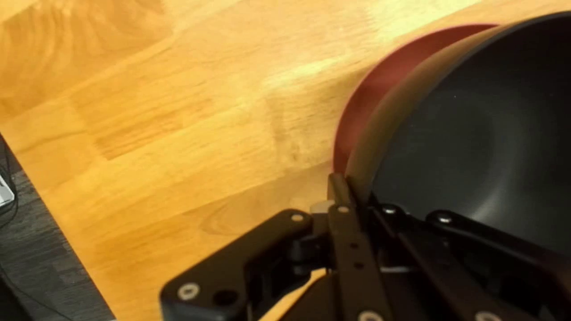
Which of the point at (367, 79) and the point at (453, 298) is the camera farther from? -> The point at (367, 79).
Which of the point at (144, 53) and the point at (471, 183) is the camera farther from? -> The point at (144, 53).
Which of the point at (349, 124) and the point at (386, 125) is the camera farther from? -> The point at (349, 124).
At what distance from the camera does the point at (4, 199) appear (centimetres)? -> 127.2 centimetres.
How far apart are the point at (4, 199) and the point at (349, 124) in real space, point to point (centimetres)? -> 153.6 centimetres.
